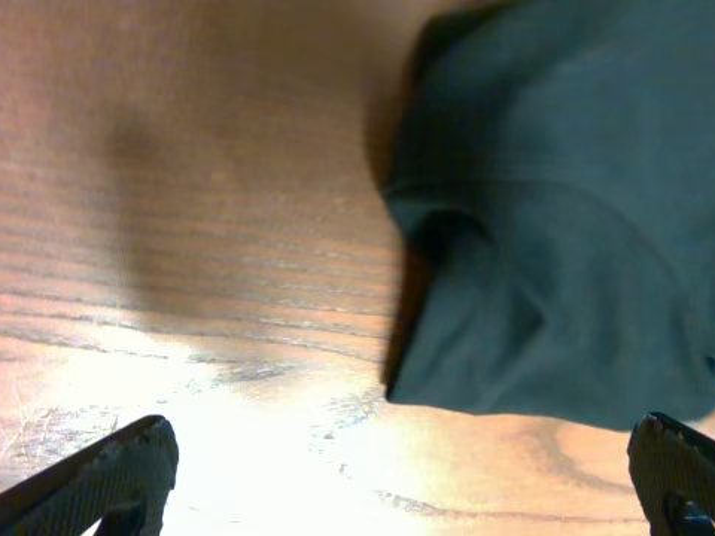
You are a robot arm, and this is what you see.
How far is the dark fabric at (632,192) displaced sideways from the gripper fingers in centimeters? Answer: My estimate is 10.7 cm right.
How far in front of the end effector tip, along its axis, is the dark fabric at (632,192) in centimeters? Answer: About 14.8 cm, forward only.
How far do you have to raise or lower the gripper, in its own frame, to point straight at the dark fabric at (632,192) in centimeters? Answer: I'd say 0.5 cm up.
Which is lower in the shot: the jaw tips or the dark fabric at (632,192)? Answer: In the shot, the jaw tips appear lower than the dark fabric at (632,192).
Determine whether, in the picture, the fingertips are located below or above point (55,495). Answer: The fingertips appear above point (55,495) in the picture.
